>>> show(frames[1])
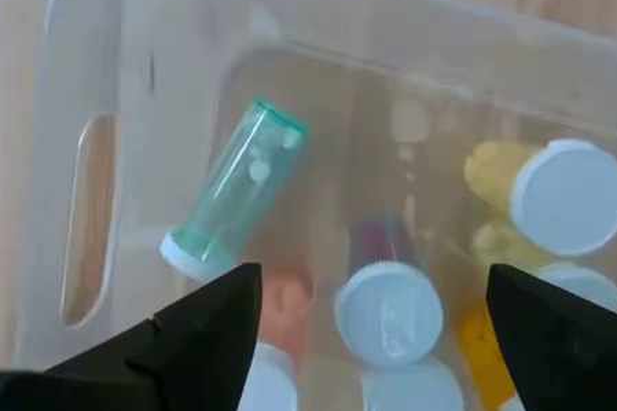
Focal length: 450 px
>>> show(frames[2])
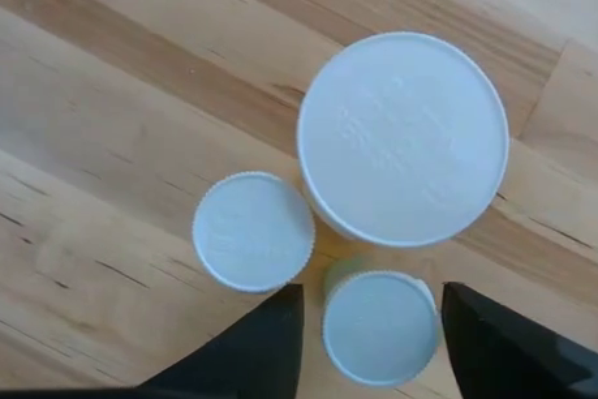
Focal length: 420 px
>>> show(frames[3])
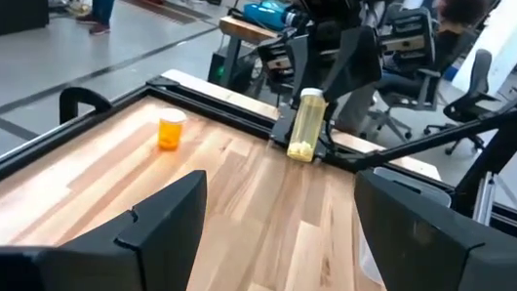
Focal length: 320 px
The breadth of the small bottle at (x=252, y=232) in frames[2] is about 2.6 centimetres.
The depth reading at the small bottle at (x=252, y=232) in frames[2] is 9.1 centimetres.
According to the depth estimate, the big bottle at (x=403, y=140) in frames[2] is 8.8 centimetres from the camera.
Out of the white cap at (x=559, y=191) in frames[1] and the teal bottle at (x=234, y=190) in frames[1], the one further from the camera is the teal bottle.
